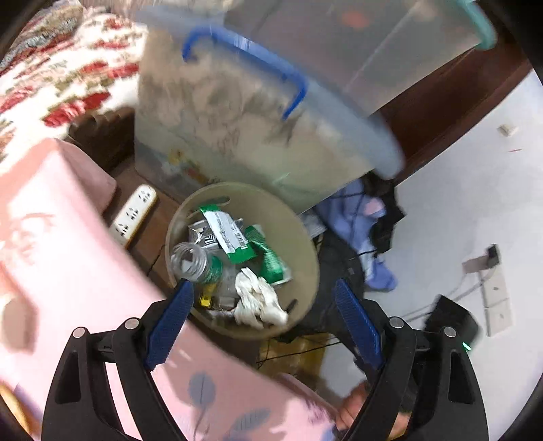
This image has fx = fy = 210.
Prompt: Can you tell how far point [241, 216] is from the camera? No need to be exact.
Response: 34 cm

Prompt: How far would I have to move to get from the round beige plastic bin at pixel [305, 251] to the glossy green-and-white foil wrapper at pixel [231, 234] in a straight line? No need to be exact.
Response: 12 cm

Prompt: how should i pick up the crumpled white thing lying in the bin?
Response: pinch it gently from above and lift straight up so it doesn't snag on the stuff around it.

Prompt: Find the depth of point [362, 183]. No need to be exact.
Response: 59 cm

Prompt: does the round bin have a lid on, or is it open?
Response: it's open at the top, with no lid on.

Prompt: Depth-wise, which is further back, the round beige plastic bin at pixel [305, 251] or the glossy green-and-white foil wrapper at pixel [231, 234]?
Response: the round beige plastic bin

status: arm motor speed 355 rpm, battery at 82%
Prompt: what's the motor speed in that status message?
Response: the motor speed is 355 rpm.

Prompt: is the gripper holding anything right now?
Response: no, there's nothing between its two black fingers.

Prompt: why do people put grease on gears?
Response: grease cuts down friction and wear so the gears run smoothly and last longer.

